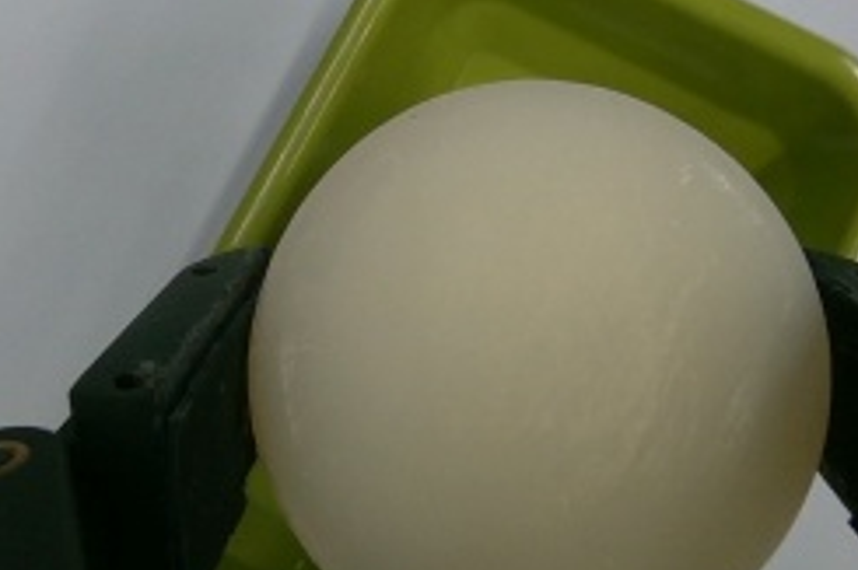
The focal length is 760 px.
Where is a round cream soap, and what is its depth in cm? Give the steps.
Location: (537, 375)
Edges: (250, 372), (828, 372)
Size in the image = 828 - 250 = 578 px
Real size ≈ 6.2 cm
Distance from the camera = focal length × real size / size in the image = 760 × 6.2 / 578 = 8.2 cm
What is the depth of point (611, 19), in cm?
13.9
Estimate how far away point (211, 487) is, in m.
0.074
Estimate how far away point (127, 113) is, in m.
0.157
